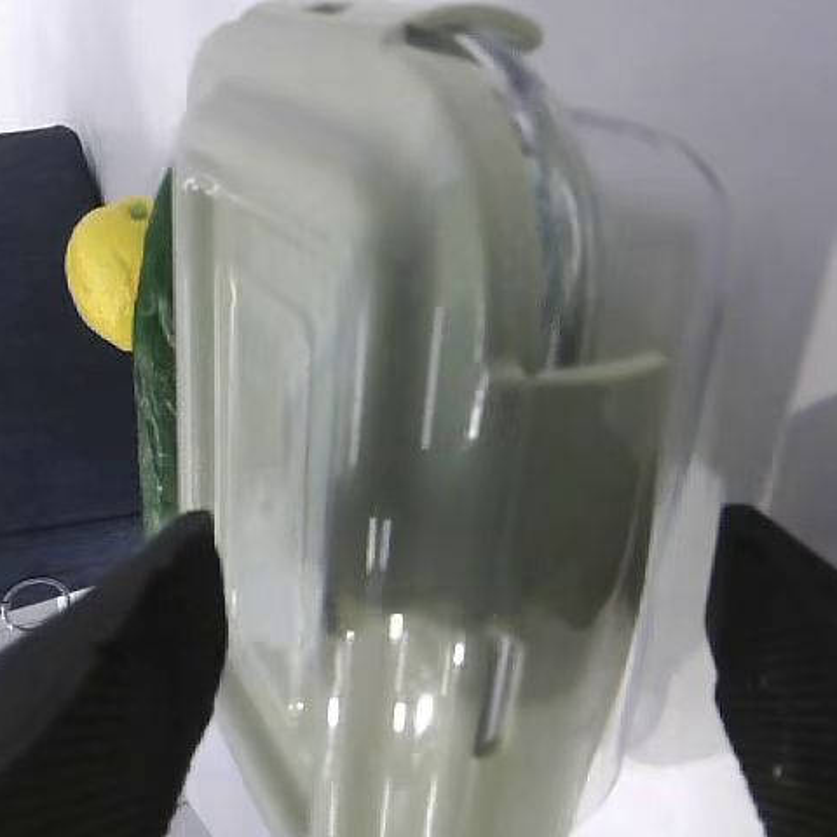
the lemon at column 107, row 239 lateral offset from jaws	Left by 12.7 cm
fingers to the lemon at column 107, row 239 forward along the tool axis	21.6 cm
